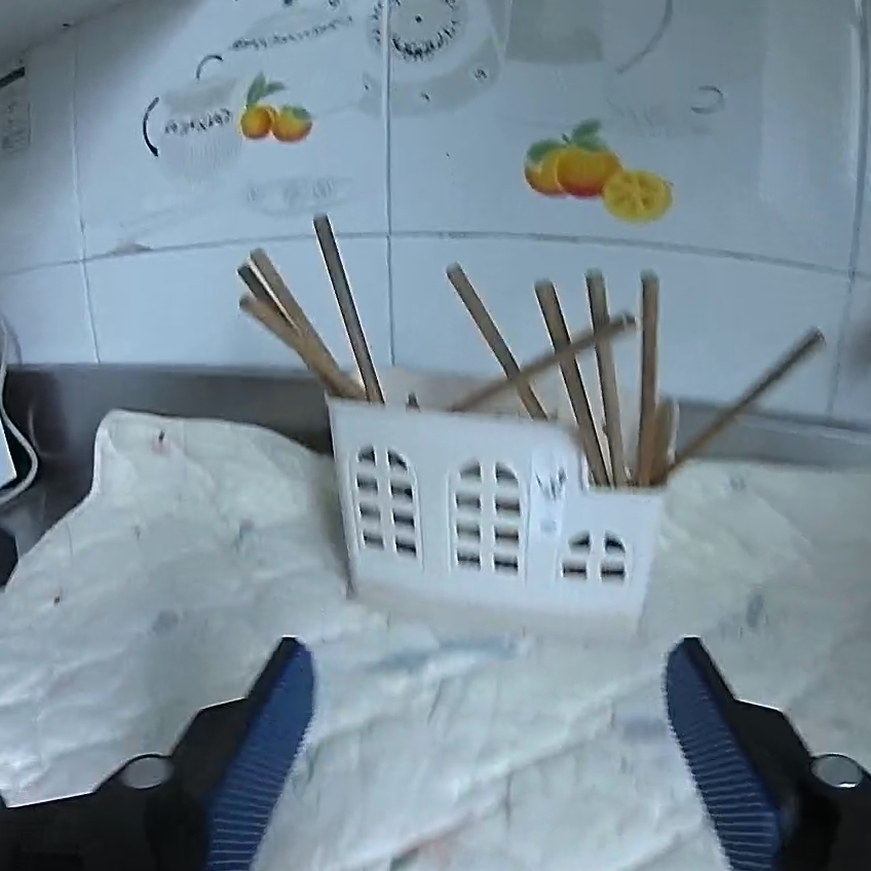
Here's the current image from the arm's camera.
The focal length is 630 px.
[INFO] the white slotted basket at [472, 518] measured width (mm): 185
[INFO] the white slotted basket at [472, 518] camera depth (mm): 353
